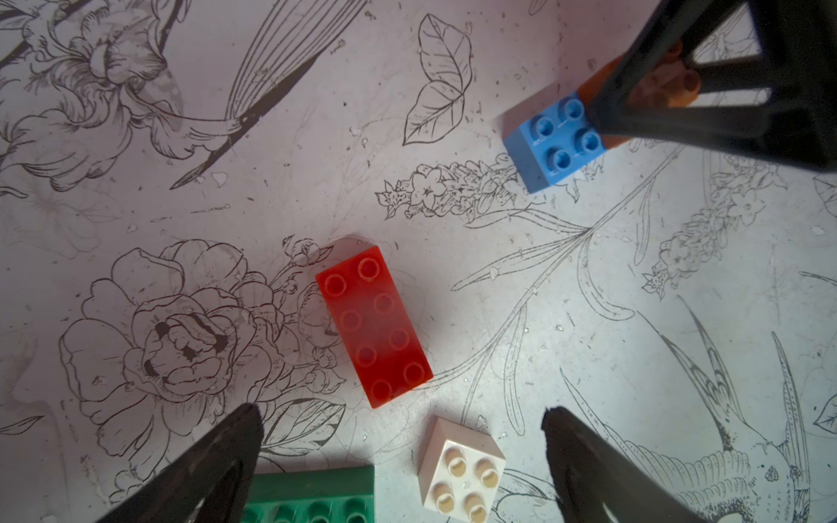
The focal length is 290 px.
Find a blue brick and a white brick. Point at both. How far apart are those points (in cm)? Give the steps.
Blue brick: pixel (556, 142), depth ≈ 13.9 cm
White brick: pixel (463, 463), depth ≈ 13.7 cm
Gap in the image plane ≈ 14.8 cm
Depth gap = 13.9 - 13.7 = 0.2 cm
Distance = sqrt(gap in the image plane^2 + depth gap^2) = sqrt(14.8^2 + 0.2^2) = 14.8 cm
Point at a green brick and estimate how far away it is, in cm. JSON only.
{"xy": [324, 496], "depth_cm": 13.6}
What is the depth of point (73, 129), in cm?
14.3
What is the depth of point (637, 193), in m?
0.16
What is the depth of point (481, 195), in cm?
15.8
